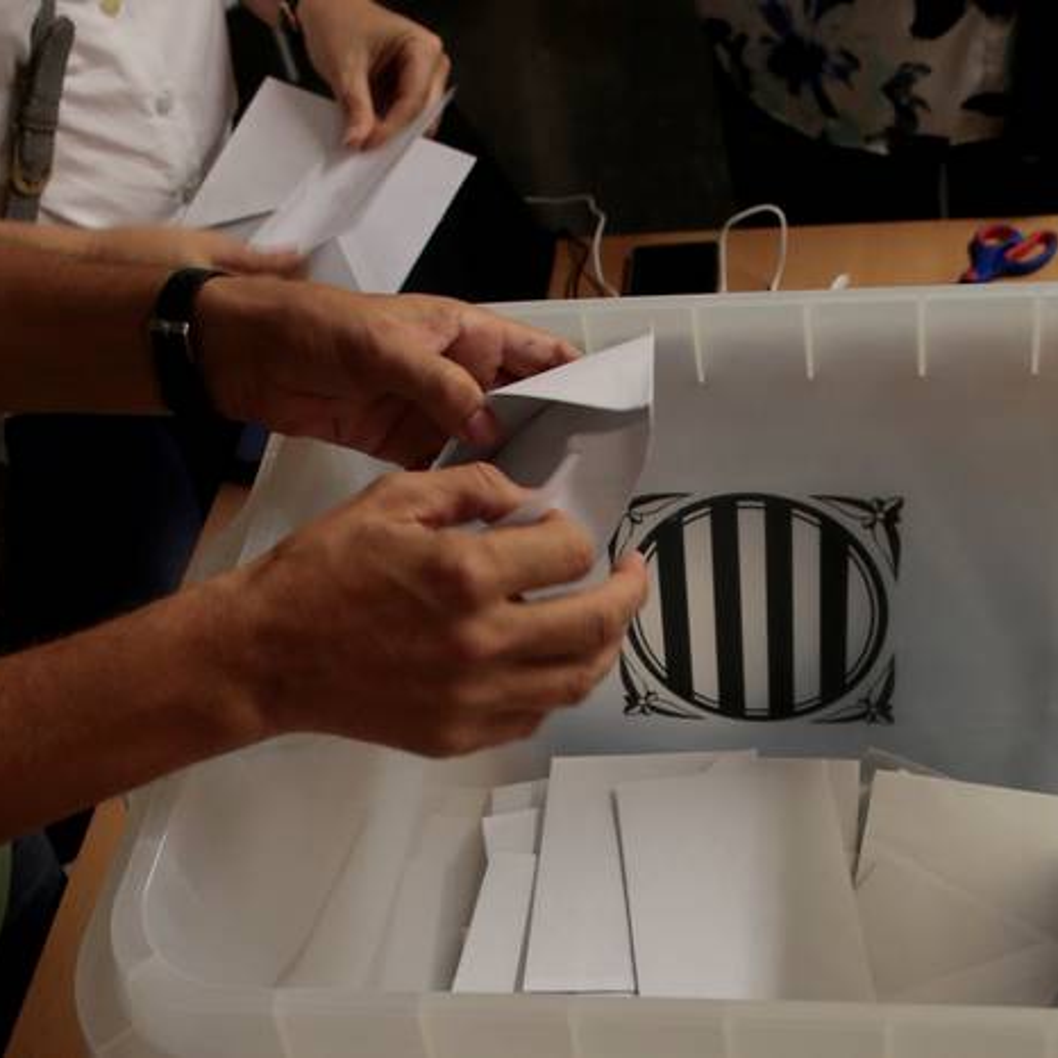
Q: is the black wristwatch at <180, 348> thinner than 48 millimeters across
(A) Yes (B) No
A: A
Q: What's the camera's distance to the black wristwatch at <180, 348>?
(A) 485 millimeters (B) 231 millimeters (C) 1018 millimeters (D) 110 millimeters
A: C
